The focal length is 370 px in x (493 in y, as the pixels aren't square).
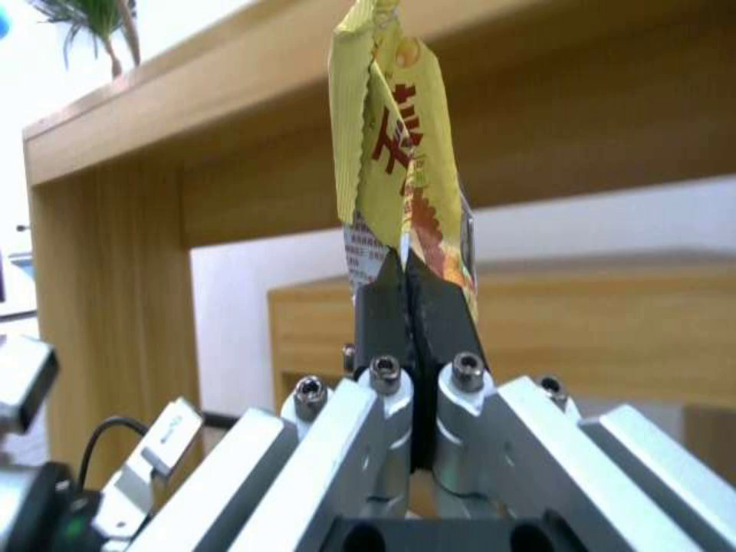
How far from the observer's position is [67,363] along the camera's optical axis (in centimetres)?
88.0

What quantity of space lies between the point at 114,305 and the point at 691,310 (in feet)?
3.821

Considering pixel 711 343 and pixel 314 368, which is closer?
pixel 711 343

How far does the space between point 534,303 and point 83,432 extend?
1.052 m

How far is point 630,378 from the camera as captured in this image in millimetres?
367

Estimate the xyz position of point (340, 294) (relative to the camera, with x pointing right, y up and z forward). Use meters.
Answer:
(-0.038, -0.019, 0.502)

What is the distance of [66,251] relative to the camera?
0.880 meters

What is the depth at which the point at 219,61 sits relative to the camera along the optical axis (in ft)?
1.629

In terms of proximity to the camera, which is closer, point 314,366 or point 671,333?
point 671,333

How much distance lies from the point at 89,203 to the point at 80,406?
1.239 ft

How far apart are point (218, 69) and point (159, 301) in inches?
30.45

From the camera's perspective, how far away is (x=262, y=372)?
1409 millimetres

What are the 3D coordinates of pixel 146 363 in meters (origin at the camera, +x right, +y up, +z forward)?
(-0.636, -0.186, 1.056)

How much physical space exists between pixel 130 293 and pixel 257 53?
0.792 metres

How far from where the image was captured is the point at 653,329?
35.4 cm

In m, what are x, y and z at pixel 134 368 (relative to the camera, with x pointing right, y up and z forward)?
(-0.650, -0.192, 1.025)

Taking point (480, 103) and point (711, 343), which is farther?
point (480, 103)

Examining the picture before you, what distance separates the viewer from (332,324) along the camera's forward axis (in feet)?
1.676

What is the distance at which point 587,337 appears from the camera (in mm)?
380

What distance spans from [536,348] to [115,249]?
1037 mm

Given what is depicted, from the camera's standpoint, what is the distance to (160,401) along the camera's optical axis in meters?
1.088
